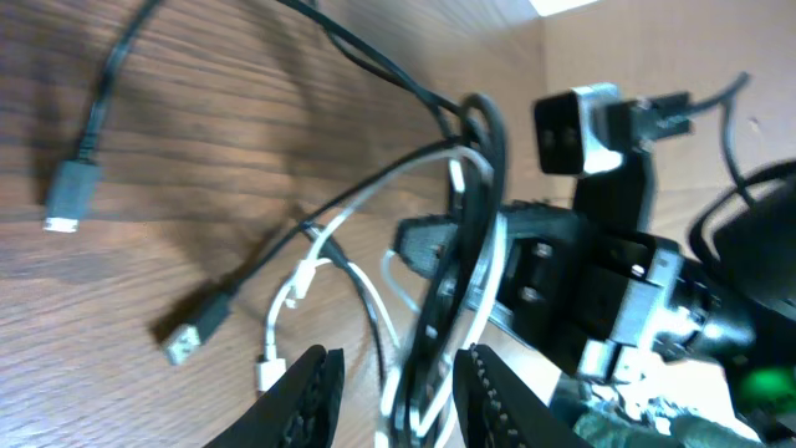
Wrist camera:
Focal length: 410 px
### how far do the fingers have to go forward to get to the plug at pixel (x=70, y=193)
Measure in meters.
0.059 m.

### Aligning with the plug at pixel (x=70, y=193). Lateral correction? Vertical correction? Measure in meters.
0.115 m left; 0.020 m up.

